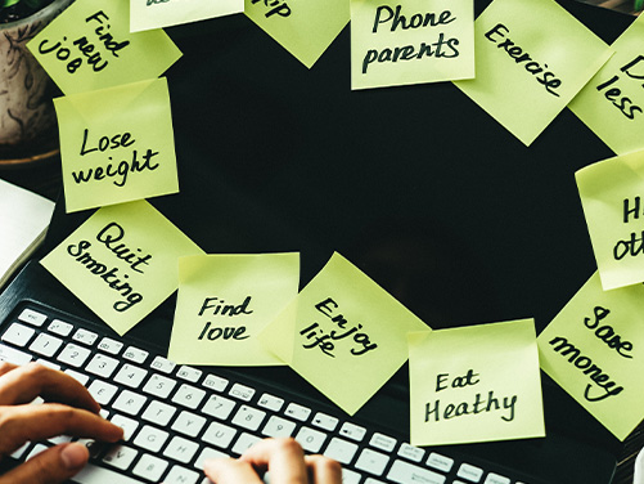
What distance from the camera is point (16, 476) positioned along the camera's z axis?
547mm

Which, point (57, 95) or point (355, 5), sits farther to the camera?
point (57, 95)

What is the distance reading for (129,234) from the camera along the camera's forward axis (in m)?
0.69

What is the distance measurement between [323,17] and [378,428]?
0.30 m

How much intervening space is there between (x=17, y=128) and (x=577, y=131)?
20.2 inches

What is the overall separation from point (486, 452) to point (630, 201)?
0.65 ft

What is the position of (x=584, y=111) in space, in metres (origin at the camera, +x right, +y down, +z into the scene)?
(0.18, -0.09, 0.57)

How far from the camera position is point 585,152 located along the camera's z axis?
1.87 feet

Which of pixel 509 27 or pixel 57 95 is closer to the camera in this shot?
pixel 509 27

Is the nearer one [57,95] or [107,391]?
[107,391]

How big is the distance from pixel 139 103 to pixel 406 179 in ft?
0.75

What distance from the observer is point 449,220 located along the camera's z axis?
0.60 metres

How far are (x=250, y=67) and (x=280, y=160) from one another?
74mm

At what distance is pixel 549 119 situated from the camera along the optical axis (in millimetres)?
569

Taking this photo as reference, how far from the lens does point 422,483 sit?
560mm

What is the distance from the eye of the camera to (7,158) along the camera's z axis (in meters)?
0.81

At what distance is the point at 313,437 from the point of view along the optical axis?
1.92 feet

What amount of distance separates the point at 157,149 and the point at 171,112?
0.03 meters

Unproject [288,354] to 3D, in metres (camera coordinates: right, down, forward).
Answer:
(-0.03, 0.08, 0.63)

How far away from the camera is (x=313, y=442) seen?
1.91 ft

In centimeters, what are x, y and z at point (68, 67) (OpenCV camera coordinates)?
(-21, -14, 67)
